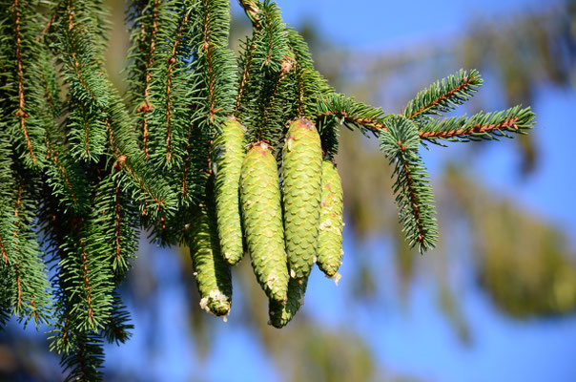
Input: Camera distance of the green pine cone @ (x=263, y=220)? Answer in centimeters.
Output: About 63.1 cm.
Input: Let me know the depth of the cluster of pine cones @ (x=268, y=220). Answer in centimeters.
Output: About 63.1 cm.
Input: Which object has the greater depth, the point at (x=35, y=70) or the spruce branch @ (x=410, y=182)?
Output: The point at (x=35, y=70).
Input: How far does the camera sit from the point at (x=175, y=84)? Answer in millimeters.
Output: About 670 mm.
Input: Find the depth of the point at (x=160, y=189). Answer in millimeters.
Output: About 661 mm.
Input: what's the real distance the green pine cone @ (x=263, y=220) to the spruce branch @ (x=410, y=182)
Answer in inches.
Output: About 4.5 in.
